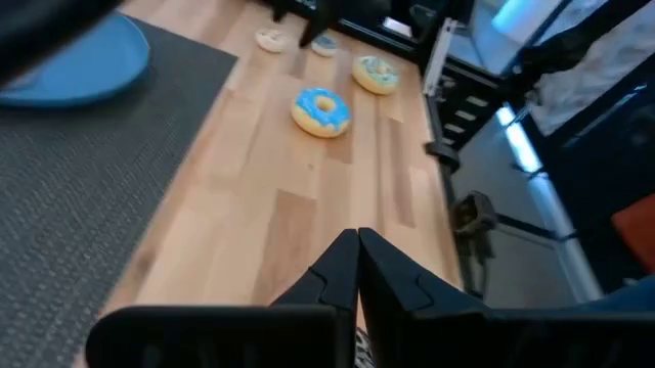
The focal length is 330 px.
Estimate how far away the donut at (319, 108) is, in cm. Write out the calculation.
Real size ≈ 7.6 cm
Opposite edges: (298, 97), (345, 128)
Size in the image = √((345 - 298)² + (128 - 97)²) = 56 px
Depth = focal length × real size / size in the image = 330 × 7.6 / 56 = 44.8 cm
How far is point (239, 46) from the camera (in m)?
0.519
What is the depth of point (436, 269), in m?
0.389
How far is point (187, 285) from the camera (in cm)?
27.8
